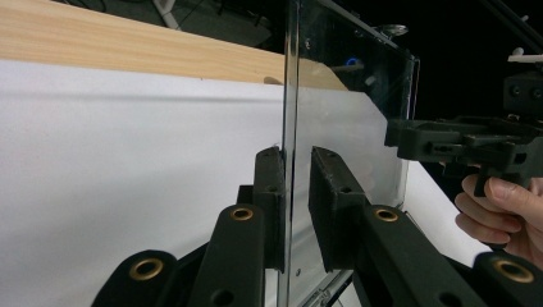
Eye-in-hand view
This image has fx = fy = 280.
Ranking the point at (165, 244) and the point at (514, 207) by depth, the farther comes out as the point at (514, 207).
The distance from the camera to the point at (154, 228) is 15 cm.
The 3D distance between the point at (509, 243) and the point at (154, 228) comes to 29 cm.
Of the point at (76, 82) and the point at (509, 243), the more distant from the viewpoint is the point at (509, 243).
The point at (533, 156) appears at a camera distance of 19 cm.
